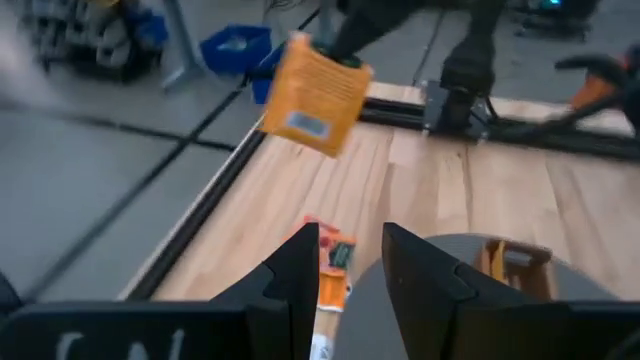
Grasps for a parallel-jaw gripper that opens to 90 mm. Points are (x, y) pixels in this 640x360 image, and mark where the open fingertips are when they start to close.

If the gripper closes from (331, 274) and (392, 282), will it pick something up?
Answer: No

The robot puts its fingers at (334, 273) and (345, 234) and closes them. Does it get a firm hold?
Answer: No

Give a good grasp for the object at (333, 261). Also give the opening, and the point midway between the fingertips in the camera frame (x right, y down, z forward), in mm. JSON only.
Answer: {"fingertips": [[317, 253], [363, 253]], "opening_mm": 65, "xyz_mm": [24, 97, 449]}

